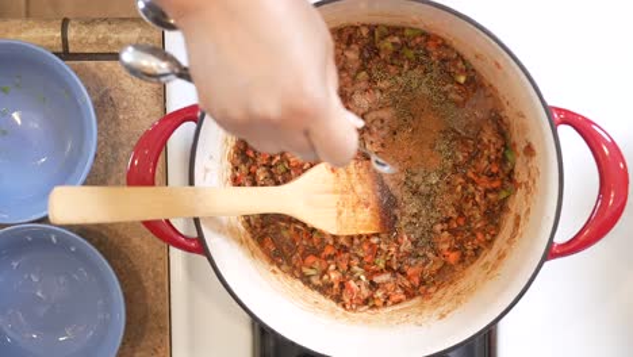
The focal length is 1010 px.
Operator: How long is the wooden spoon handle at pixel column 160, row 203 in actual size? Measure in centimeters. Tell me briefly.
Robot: around 17.9 cm
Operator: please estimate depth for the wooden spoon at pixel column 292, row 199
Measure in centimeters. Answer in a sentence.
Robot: I'd say 83.6 cm.
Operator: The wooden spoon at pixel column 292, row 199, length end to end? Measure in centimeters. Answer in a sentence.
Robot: It's 27.8 cm long.
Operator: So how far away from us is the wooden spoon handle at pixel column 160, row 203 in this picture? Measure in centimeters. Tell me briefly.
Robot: Looks like 75.7 cm.
